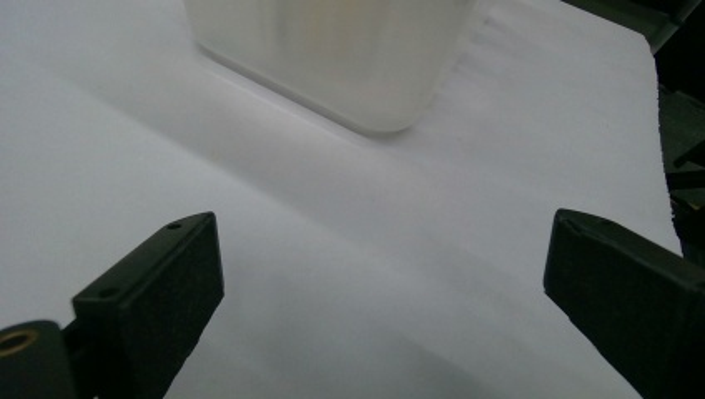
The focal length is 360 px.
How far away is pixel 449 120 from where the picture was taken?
8.26 inches

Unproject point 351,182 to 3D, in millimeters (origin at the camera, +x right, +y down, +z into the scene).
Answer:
(0, -8, 165)

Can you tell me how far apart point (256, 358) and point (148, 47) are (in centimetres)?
17.2

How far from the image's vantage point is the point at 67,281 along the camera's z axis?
0.114 metres

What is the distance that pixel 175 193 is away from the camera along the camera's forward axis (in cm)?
14.4

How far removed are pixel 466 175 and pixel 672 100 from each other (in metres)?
2.448

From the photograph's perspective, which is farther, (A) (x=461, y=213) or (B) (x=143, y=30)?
(B) (x=143, y=30)

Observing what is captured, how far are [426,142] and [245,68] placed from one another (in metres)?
0.106

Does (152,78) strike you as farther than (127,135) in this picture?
Yes

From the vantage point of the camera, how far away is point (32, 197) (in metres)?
0.129

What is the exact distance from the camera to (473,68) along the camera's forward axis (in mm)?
252

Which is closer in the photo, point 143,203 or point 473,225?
point 143,203

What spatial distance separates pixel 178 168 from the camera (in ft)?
0.495

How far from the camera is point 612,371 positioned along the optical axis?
0.137 meters

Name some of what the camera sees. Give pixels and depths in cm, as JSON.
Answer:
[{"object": "tub", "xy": [333, 57], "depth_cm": 15.5}]

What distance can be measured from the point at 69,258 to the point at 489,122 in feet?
0.698

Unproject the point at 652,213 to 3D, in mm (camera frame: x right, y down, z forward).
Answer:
(167, 8, 199)

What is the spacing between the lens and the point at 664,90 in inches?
77.15
